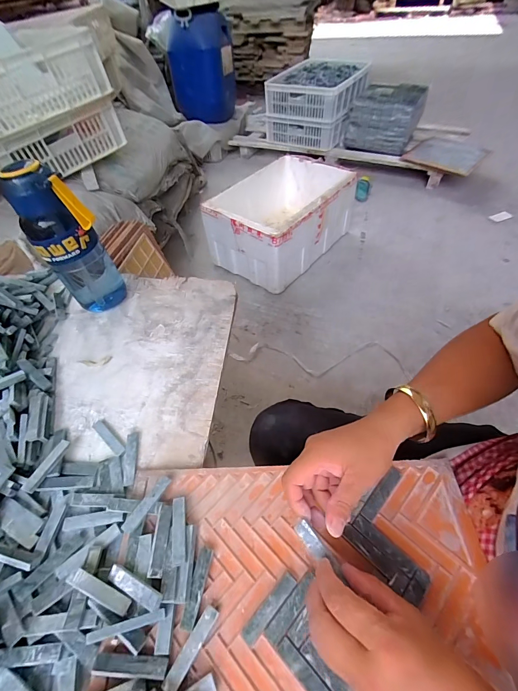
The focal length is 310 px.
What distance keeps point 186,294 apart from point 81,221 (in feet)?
0.61

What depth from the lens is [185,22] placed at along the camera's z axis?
146.9 centimetres

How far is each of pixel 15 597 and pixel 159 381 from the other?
0.831 feet

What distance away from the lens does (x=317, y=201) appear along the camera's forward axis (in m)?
1.11

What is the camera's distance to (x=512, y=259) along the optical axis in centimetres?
123.5

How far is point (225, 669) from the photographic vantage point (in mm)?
269

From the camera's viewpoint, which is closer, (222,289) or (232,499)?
(232,499)

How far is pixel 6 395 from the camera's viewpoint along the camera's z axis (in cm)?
40.0

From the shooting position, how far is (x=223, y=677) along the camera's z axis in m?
0.27

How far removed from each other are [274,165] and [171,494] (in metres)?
1.36

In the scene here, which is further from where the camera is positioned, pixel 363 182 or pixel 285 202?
pixel 363 182

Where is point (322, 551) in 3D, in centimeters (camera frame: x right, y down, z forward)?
(5.4, 17.6, 26.8)

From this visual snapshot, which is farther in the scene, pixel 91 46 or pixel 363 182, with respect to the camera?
pixel 363 182

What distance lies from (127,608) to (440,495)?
1.069 feet

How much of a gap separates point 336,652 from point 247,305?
988 millimetres

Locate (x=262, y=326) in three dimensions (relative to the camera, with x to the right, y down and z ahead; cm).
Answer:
(1.2, -6.4, 107.3)

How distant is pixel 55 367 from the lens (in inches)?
18.30

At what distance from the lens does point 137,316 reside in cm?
52.0

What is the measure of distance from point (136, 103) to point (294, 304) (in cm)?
144.0

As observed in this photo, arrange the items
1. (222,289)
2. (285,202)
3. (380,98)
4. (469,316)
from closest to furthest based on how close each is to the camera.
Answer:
1. (222,289)
2. (469,316)
3. (285,202)
4. (380,98)

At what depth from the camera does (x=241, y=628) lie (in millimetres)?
283

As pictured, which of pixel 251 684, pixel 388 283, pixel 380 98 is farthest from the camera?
pixel 380 98

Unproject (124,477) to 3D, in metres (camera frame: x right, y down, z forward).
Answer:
(-0.158, 0.156, 0.368)
